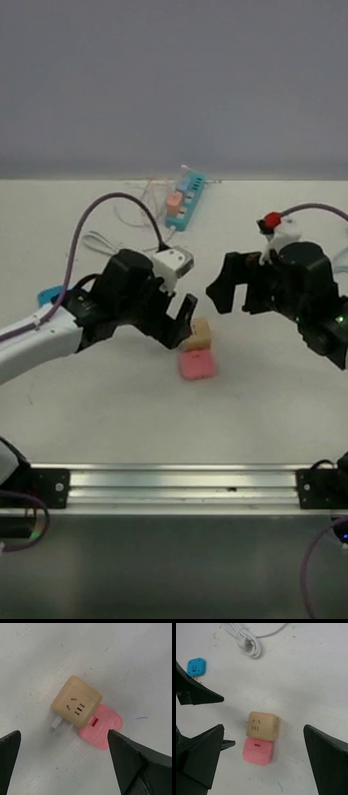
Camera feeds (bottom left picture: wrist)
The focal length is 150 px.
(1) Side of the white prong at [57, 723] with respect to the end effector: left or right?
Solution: left
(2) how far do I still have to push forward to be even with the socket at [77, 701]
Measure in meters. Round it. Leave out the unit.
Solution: 0.06
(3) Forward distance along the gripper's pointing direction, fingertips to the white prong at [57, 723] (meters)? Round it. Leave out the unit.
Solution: 0.07
